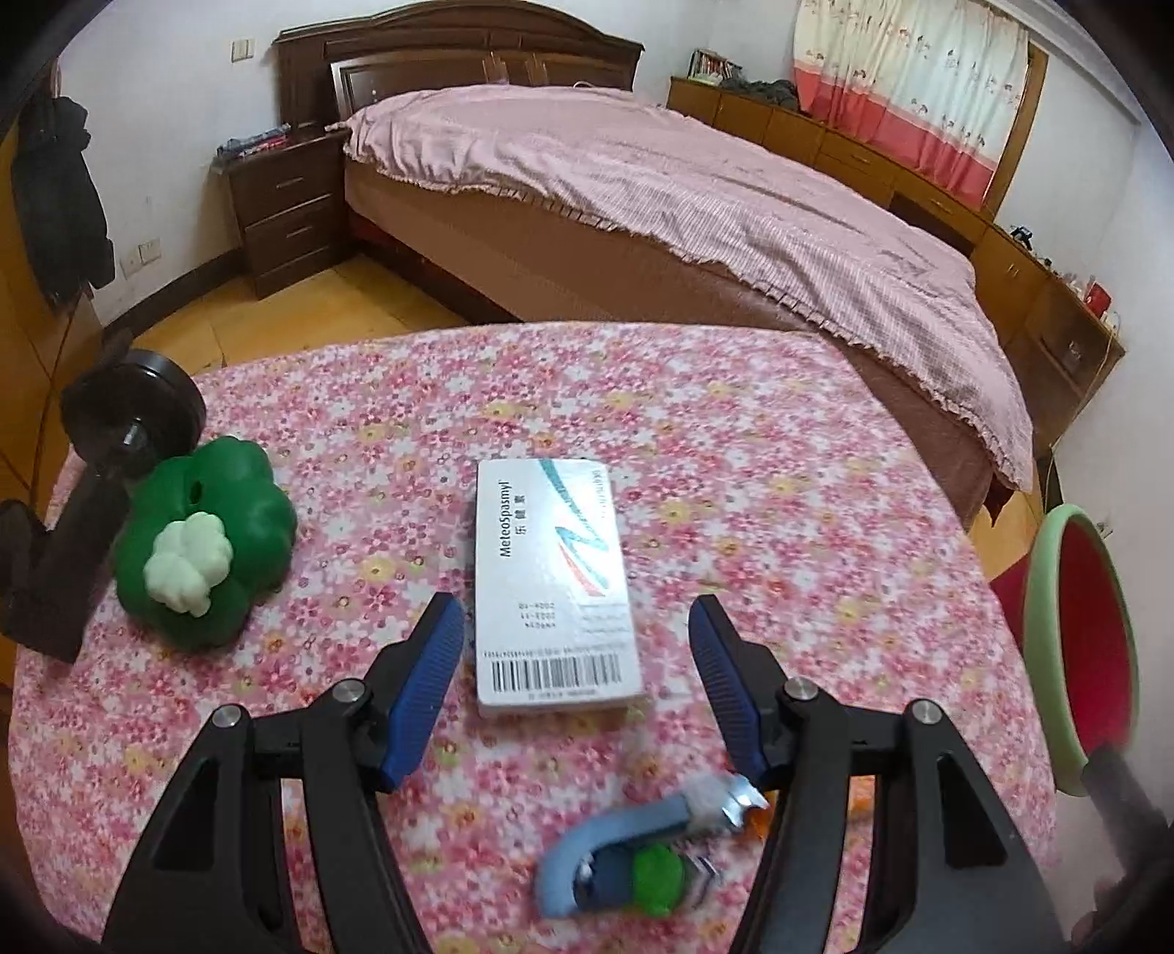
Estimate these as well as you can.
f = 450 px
narrower than 3 inches, the white box? Yes or no?
Yes.
Estimate the distance between the camera and the green cap.
Roughly 3.6 inches.
If you stretched a string from the green flower-shaped toy located at (210, 531) straight to the green cap located at (658, 869), how long would it be?
Roughly 6.8 inches.
